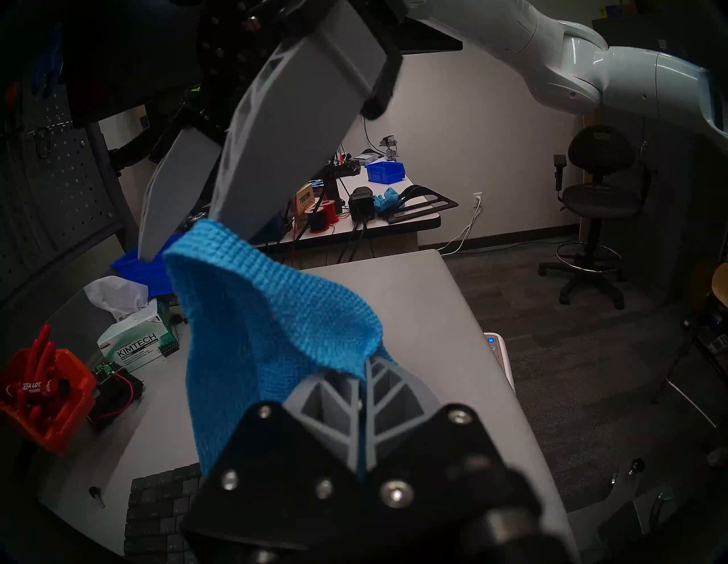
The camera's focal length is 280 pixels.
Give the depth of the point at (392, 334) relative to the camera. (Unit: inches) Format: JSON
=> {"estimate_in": 15.8}
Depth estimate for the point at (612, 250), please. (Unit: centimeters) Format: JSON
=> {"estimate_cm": 176.3}
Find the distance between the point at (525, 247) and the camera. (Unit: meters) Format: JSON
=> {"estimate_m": 2.428}
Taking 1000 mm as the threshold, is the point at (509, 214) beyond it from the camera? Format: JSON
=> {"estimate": true}
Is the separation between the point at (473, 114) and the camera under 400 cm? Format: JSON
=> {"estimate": true}
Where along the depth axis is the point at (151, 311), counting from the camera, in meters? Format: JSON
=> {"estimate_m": 0.435}
